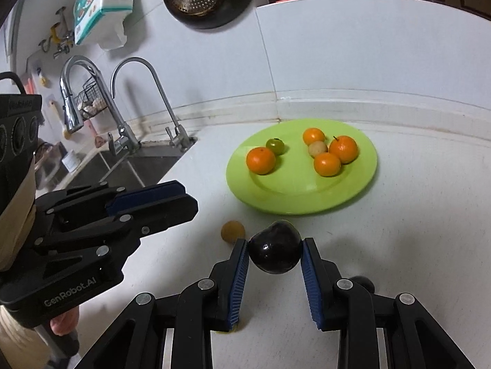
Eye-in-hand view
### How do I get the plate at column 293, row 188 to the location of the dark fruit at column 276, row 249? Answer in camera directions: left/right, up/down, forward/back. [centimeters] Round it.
2cm left; 3cm down; 17cm back

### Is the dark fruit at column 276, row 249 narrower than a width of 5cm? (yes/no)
yes

